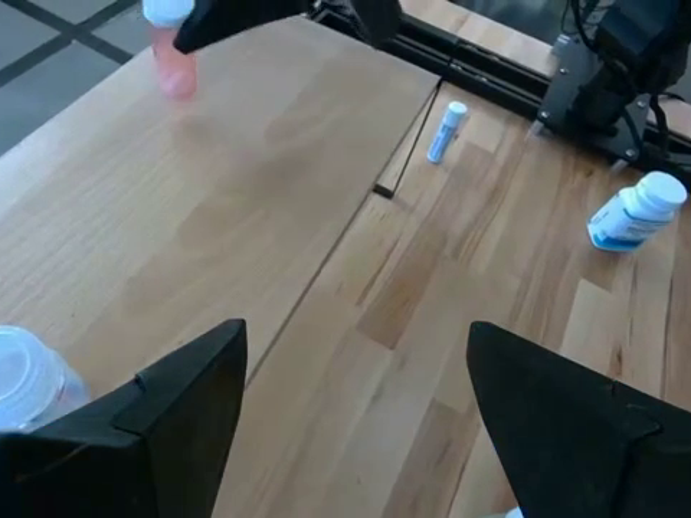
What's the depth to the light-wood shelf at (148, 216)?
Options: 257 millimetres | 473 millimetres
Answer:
257 millimetres
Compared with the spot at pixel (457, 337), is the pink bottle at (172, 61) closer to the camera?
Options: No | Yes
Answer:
Yes
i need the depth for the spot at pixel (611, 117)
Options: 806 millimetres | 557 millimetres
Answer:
557 millimetres
